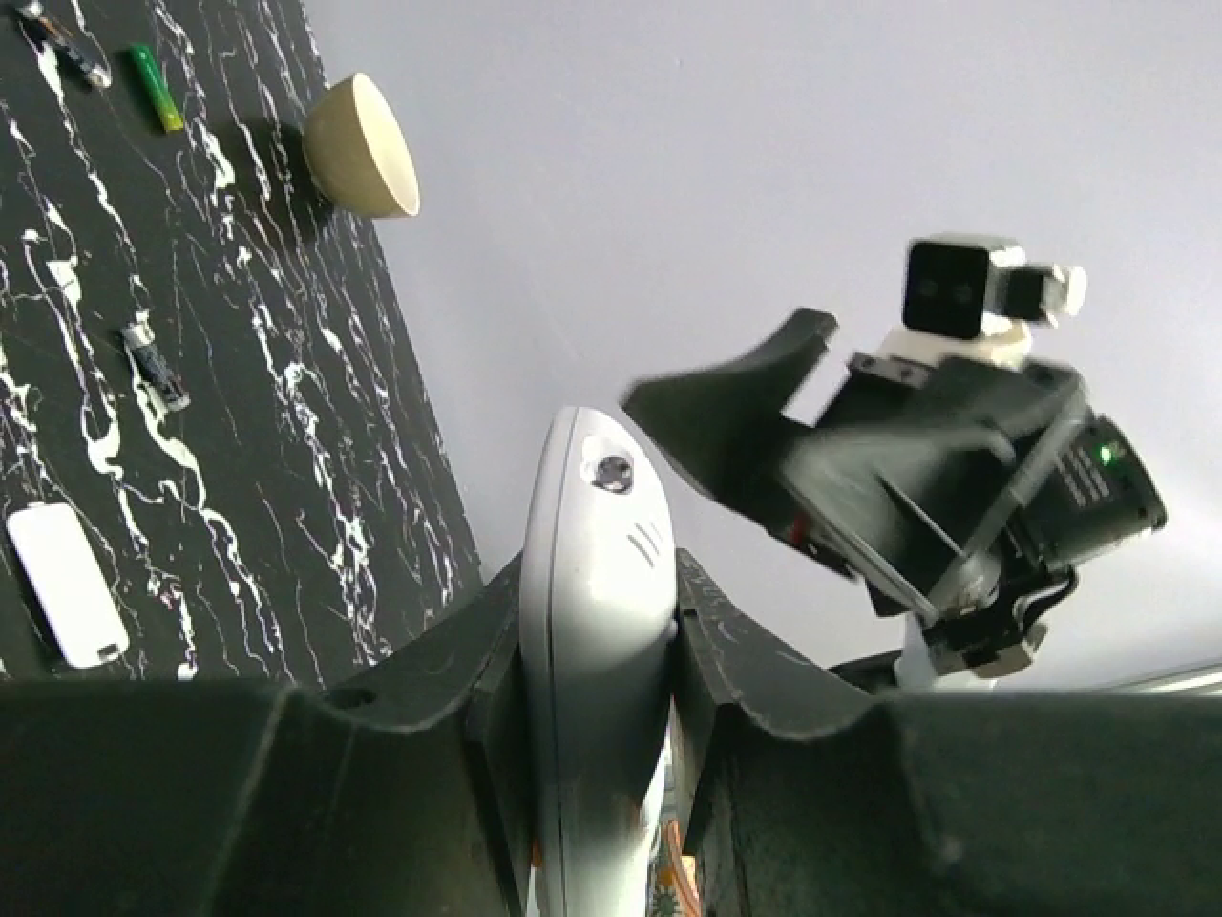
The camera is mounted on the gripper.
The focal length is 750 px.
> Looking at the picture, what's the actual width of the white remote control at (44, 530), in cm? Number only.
2.3
